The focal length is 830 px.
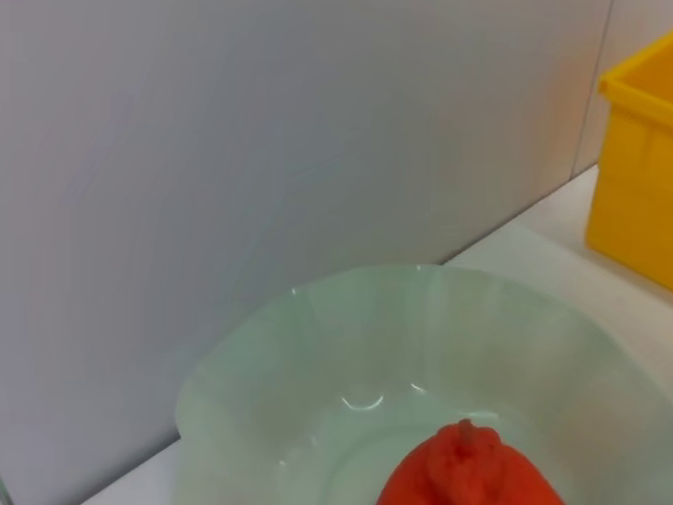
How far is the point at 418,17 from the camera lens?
0.380 meters

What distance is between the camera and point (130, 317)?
354 millimetres

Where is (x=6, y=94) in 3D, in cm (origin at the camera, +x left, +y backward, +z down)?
(10.3, -26.8, -5.0)

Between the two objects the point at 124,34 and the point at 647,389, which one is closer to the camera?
the point at 124,34

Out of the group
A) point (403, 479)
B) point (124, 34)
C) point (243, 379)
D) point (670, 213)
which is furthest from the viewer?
point (670, 213)

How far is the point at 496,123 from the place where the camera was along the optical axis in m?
0.472

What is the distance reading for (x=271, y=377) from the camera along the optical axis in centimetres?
39.7

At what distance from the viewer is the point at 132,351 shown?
1.201ft

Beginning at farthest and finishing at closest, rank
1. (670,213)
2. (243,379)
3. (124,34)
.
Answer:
(670,213) → (243,379) → (124,34)

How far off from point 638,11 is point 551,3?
10.1 cm

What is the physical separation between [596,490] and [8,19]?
298mm

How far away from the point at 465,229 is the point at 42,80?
297 mm

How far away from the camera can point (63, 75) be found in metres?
0.278

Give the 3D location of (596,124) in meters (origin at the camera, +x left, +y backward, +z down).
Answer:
(-0.175, -0.559, -0.086)

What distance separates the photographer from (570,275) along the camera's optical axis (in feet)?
1.644

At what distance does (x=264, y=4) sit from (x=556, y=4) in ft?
0.664

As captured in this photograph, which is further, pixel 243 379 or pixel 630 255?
pixel 630 255

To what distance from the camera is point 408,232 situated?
1.538 ft

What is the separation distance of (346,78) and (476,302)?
0.132 meters

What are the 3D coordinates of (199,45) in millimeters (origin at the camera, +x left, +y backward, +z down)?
(50, -307, -75)

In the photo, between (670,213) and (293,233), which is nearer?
(293,233)

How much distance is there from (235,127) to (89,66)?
0.071 metres

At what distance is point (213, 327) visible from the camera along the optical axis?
1.295 feet
